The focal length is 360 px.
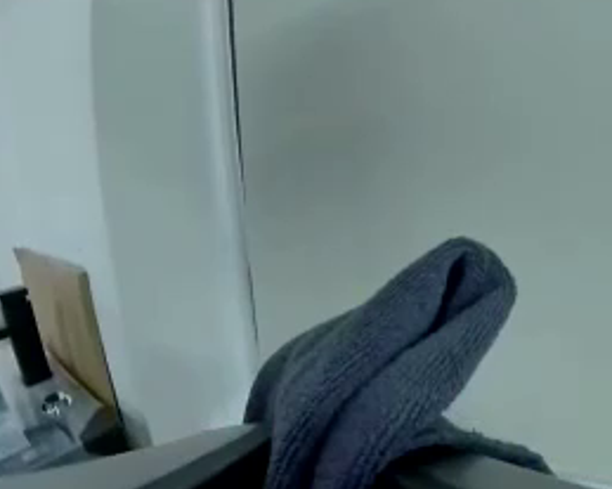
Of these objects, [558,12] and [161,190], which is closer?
[558,12]

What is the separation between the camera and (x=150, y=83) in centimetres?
46.7

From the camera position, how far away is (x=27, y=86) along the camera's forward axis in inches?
23.92

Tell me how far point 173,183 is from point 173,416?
0.36 metres

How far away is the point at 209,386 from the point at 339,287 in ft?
0.95

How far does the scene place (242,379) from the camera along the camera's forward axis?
0.63m

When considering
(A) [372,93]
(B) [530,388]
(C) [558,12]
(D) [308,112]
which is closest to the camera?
(C) [558,12]

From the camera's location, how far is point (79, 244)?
0.50 metres

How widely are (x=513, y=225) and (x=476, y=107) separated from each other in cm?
13.5

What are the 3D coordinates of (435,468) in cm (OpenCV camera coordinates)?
(3.1, 5.3, 7.3)

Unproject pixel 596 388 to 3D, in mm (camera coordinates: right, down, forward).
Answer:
(318, 156, 306)

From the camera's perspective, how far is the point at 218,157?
1.867 feet

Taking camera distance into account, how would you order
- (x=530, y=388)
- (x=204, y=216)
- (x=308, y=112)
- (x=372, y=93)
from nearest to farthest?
1. (x=530, y=388)
2. (x=372, y=93)
3. (x=308, y=112)
4. (x=204, y=216)

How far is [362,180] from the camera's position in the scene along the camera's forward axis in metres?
0.45

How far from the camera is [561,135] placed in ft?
1.00

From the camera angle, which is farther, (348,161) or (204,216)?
(204,216)

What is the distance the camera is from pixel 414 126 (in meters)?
0.40

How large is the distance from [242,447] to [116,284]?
1.407 feet

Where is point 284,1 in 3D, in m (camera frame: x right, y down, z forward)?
(-0.032, -0.363, 0.473)

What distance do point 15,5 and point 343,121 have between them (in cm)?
97.3

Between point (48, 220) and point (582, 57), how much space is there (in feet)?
2.75

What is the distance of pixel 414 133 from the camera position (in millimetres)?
399
